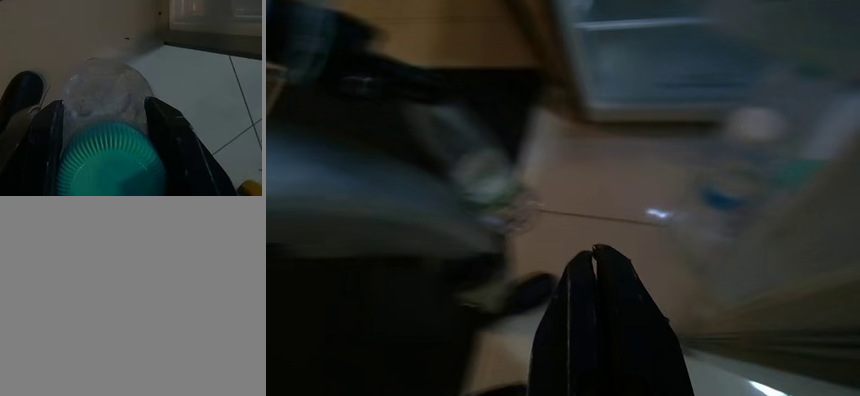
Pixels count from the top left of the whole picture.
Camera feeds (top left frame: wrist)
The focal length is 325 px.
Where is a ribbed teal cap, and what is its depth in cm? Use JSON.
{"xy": [111, 187], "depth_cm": 7.8}
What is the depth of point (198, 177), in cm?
7.3
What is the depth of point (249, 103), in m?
0.85
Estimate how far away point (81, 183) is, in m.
0.08
